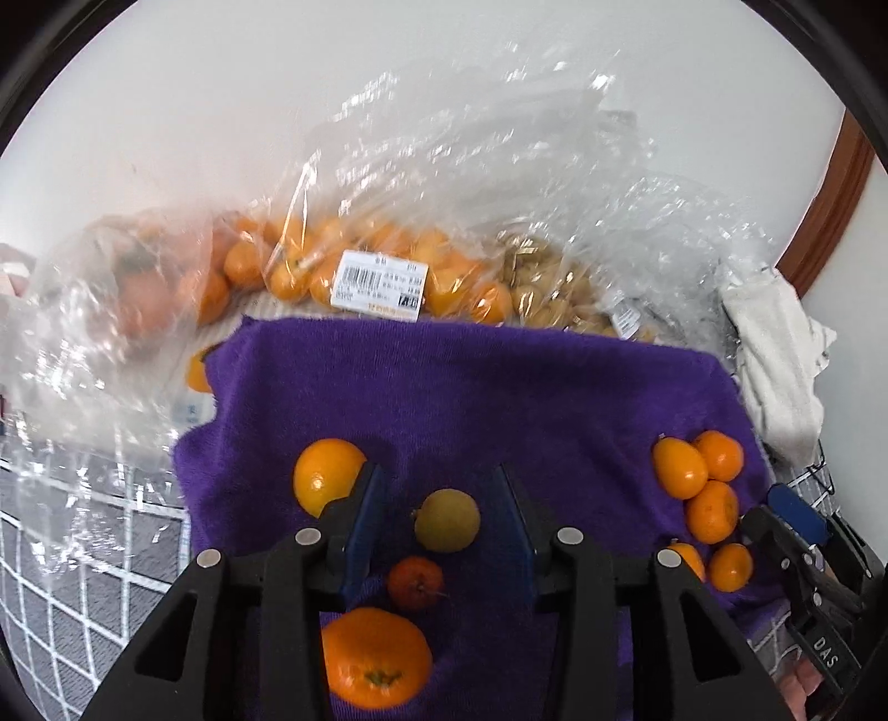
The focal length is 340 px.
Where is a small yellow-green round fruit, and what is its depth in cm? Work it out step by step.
Position in the image: (447, 520)
Opposite edges: (414, 521), (480, 521)
Span in pixels = 480 − 414 = 66 px
Real span ≈ 2.7 cm
Distance = focal length × real span / span in pixels = 340 × 2.7 / 66 = 13.9 cm
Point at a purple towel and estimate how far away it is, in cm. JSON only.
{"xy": [472, 389], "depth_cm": 18.2}
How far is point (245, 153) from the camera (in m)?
0.190
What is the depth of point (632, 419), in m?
0.197
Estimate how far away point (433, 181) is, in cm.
20.7
